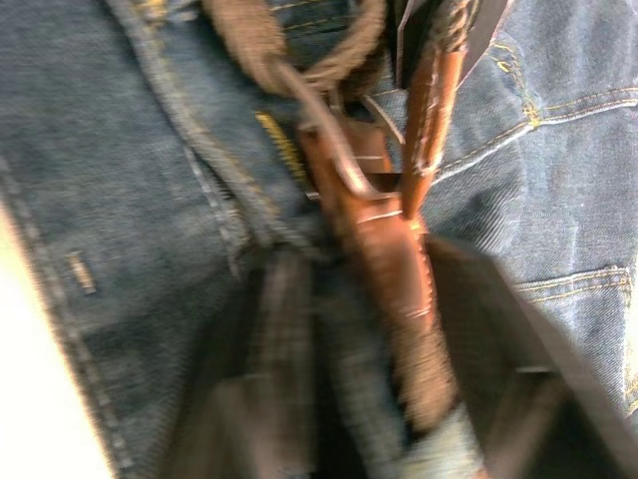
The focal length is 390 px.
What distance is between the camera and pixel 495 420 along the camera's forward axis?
2.57 inches

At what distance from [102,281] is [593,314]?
0.214 meters

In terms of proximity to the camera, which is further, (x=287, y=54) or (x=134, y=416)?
(x=287, y=54)

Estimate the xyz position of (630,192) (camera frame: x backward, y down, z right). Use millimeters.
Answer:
(-223, -26, 181)

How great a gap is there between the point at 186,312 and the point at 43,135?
46 millimetres

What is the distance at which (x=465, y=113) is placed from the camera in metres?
0.145

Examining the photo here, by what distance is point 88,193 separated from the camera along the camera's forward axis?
3.14 inches

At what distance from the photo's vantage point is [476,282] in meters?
0.073

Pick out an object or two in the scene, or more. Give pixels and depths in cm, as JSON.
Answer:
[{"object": "buckle", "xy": [335, 150], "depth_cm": 8.9}]

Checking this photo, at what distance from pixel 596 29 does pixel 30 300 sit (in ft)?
0.905

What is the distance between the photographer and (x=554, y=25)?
0.196 m

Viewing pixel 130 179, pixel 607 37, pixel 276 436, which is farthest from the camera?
pixel 607 37

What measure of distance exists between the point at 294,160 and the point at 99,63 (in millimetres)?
48

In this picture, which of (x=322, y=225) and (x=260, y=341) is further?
(x=322, y=225)

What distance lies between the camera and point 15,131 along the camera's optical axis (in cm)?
7.5

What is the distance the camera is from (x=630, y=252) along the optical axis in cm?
22.0

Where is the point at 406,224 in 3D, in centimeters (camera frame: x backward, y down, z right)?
(-9.3, -0.3, 2.1)

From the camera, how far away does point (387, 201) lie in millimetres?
94
